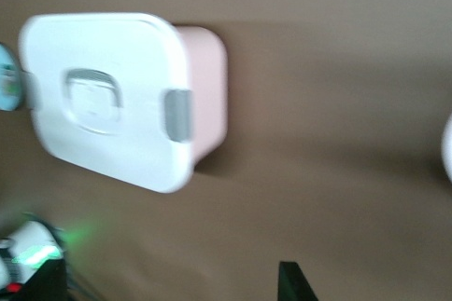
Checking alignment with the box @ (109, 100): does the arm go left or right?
Left
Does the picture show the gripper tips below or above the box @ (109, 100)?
Below
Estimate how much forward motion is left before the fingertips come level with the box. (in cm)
35.4 cm
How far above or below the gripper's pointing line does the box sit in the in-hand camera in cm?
7.3 cm up
